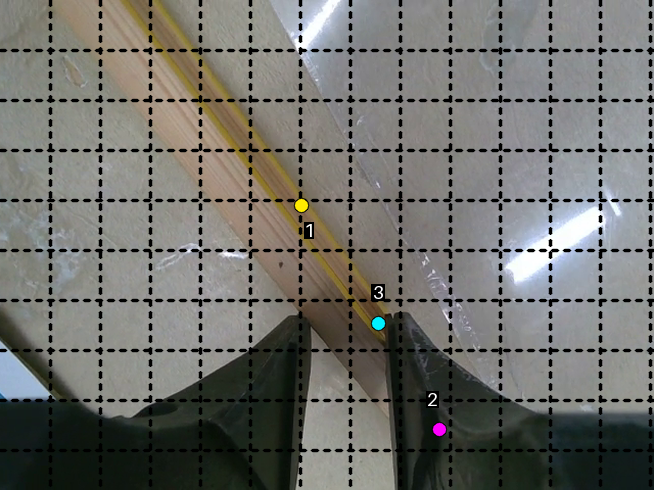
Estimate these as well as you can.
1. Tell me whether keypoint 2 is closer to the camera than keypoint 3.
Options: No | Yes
Yes
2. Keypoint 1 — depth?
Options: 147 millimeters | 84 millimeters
147 millimeters
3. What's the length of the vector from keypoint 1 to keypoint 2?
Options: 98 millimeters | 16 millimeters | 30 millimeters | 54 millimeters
98 millimeters
